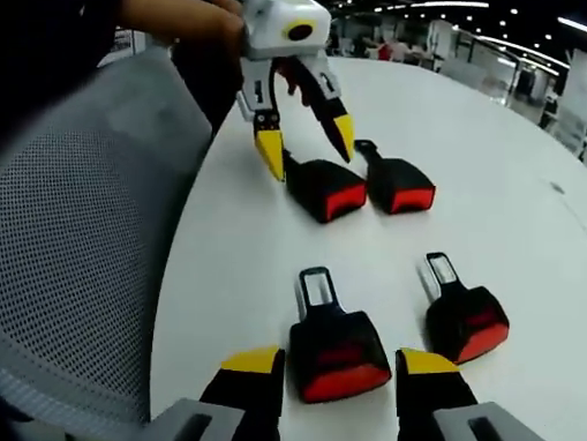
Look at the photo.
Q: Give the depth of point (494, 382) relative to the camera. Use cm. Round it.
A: 10
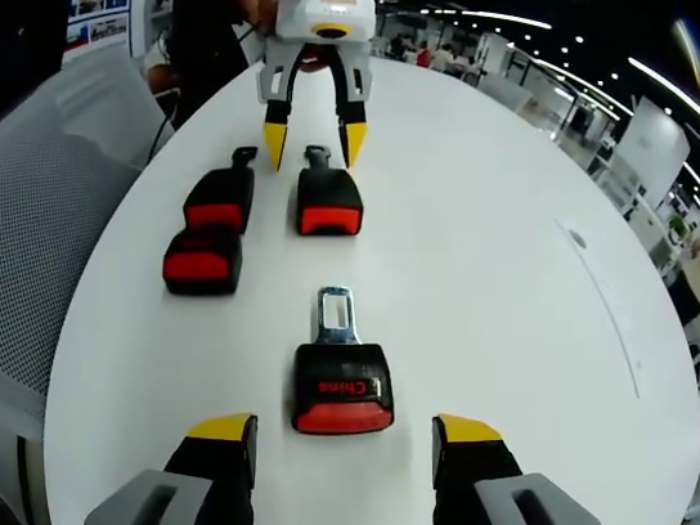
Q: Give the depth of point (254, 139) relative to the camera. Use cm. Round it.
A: 32
